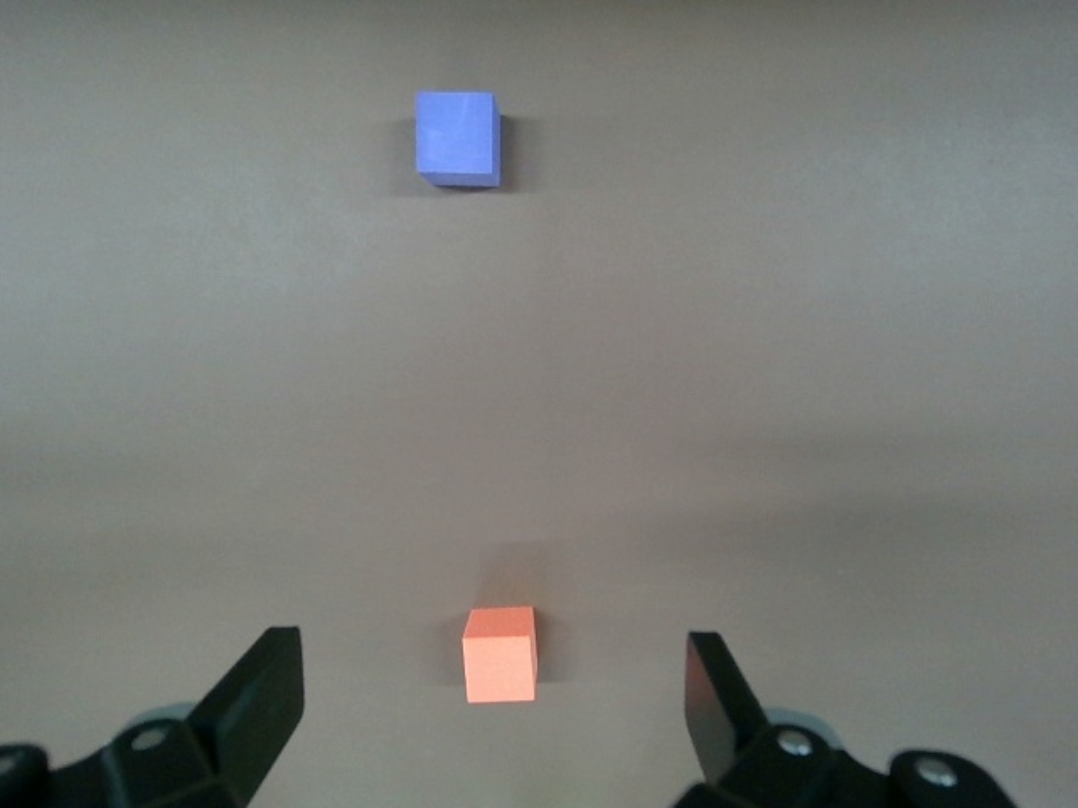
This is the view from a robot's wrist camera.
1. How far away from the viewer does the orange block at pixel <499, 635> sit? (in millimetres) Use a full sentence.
The distance from the camera to the orange block at pixel <499, 635> is 582 mm.
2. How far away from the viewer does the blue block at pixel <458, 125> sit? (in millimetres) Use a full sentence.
The distance from the camera to the blue block at pixel <458, 125> is 494 mm.
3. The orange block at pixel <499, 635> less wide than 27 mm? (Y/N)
N
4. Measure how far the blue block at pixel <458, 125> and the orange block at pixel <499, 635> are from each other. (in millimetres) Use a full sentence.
The Euclidean distance from the blue block at pixel <458, 125> to the orange block at pixel <499, 635> measures 429 mm.
